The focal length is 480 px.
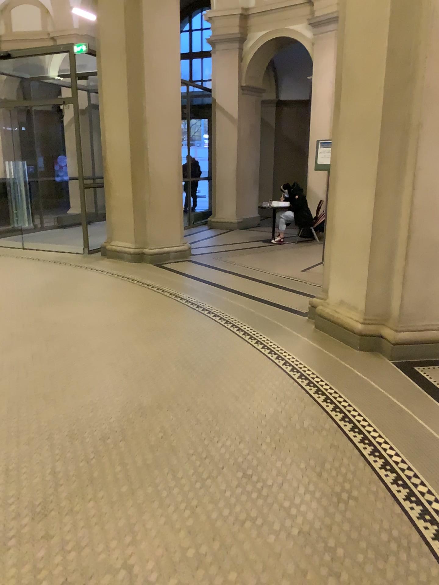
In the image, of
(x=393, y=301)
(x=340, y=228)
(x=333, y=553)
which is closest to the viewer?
(x=333, y=553)

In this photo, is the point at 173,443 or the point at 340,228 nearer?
the point at 173,443

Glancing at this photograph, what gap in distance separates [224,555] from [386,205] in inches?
111

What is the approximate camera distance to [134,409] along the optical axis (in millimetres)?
3068

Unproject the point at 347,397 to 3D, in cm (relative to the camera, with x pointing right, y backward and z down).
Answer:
(85, -321, 74)

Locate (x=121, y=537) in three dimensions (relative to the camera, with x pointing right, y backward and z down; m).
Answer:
(-0.40, -2.01, 1.04)

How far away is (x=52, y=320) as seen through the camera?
15.4ft

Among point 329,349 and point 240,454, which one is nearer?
point 240,454

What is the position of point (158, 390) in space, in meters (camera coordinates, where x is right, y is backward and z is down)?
(-0.42, -3.32, 0.72)

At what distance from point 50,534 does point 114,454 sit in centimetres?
59

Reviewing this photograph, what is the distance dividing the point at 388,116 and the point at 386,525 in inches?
112

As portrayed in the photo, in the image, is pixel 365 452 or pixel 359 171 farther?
pixel 359 171

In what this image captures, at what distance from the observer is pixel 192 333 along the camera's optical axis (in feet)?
14.4

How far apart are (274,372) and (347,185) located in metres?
1.76

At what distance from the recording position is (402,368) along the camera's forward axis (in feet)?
12.0

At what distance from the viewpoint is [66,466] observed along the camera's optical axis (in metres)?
2.48

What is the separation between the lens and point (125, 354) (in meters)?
3.92

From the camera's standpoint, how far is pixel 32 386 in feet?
11.0

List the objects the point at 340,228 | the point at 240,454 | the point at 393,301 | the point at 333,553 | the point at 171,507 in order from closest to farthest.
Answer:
the point at 333,553
the point at 171,507
the point at 240,454
the point at 393,301
the point at 340,228

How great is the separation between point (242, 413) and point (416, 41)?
284cm

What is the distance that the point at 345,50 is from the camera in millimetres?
3975

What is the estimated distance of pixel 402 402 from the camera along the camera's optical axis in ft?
10.3

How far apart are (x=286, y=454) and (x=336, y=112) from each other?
3.09 metres
